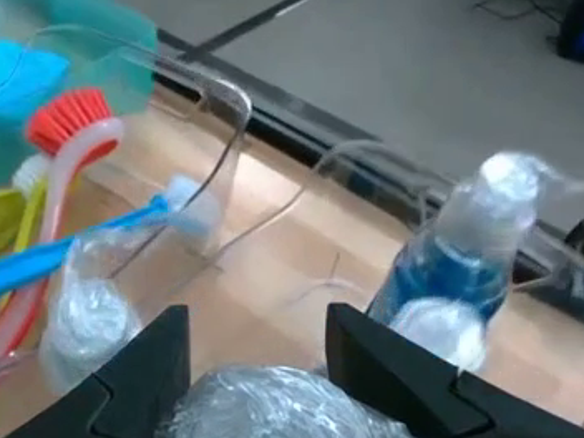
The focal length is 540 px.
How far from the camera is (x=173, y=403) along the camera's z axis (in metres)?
0.076

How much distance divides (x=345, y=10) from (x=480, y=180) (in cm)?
251.1

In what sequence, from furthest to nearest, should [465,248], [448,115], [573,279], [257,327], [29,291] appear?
[448,115]
[573,279]
[257,327]
[29,291]
[465,248]

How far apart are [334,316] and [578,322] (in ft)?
1.089

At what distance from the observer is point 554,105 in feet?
7.194

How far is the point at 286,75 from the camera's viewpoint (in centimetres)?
212.5

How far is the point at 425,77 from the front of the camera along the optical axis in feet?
7.322

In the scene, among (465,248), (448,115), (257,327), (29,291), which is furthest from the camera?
(448,115)

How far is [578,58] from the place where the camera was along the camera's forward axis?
2.407 m

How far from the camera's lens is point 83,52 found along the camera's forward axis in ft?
1.661

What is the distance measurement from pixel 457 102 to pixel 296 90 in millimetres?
605

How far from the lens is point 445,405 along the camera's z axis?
0.071m

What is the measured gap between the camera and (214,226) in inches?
15.33

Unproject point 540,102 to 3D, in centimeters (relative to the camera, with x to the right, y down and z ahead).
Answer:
(92.6, -43.9, 219.9)

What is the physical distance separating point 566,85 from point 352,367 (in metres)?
2.506

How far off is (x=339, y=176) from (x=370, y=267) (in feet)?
0.287

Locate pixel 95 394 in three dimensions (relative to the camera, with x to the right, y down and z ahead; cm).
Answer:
(-2.5, 2.3, 6.6)

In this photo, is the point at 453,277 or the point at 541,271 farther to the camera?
the point at 541,271

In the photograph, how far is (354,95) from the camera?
209.0 centimetres

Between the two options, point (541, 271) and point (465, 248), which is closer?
point (465, 248)

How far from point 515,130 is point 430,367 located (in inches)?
84.30

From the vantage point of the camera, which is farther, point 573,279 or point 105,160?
point 105,160

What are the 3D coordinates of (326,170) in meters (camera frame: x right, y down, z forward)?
(0.026, -0.039, 0.445)
